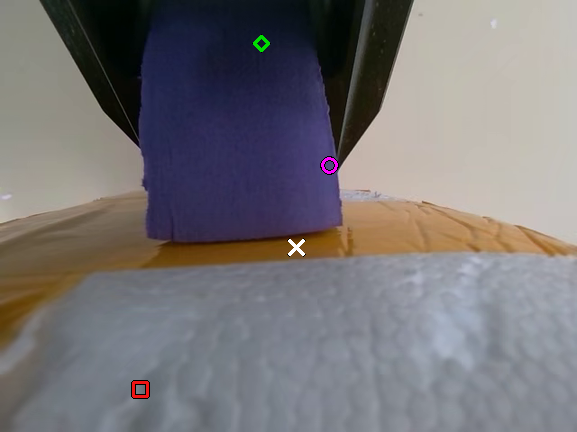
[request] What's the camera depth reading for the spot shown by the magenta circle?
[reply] Approx. 6.3 cm
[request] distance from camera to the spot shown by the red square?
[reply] Approx. 4.1 cm
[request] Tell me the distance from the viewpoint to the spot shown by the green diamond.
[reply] Approx. 6.1 cm
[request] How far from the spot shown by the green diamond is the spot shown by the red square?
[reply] Approx. 5.5 cm
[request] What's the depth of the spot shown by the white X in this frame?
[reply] Approx. 5.8 cm
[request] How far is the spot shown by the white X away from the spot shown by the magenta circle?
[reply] Approx. 1.6 cm
